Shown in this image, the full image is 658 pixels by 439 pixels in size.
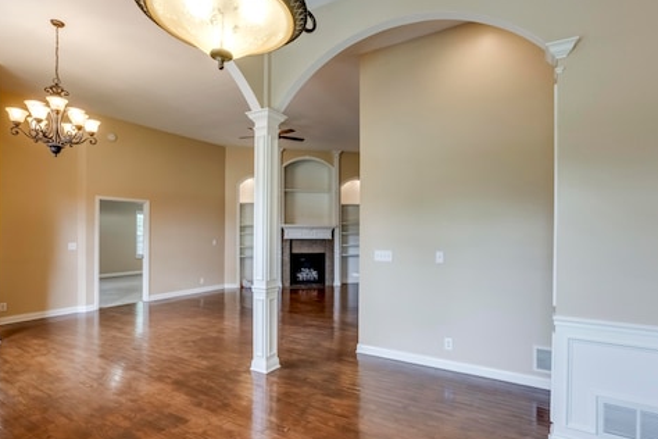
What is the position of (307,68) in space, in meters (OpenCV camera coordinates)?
(-0.21, -1.46, 3.51)

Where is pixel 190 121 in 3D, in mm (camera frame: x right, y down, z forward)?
(-2668, -1883, 6927)

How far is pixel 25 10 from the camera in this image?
3337 millimetres

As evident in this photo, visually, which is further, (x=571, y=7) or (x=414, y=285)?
(x=414, y=285)

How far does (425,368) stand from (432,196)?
1830 mm

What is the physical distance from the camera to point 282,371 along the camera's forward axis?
3.73 meters

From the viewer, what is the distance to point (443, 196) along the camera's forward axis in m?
3.85

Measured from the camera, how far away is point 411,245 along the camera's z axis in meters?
4.01

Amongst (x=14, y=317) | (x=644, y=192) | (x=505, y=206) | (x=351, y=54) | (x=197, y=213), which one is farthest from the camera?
(x=197, y=213)

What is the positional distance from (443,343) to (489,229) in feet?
4.22

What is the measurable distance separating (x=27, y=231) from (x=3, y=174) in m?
0.92

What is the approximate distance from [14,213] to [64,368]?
3191mm

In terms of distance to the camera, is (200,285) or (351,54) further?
(200,285)

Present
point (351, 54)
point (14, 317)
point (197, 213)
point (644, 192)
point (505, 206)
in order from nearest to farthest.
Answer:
1. point (644, 192)
2. point (505, 206)
3. point (351, 54)
4. point (14, 317)
5. point (197, 213)

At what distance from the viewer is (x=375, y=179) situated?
4262mm

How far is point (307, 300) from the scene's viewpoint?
24.7 ft

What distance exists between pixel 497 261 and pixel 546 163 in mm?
1021

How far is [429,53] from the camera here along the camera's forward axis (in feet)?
12.9

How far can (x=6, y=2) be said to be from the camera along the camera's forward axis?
3.22 m

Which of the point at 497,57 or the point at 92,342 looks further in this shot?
the point at 92,342

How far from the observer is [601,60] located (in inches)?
89.9

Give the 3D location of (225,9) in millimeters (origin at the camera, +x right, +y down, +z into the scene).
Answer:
(-419, -848, 1456)

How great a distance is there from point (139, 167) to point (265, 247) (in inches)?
192
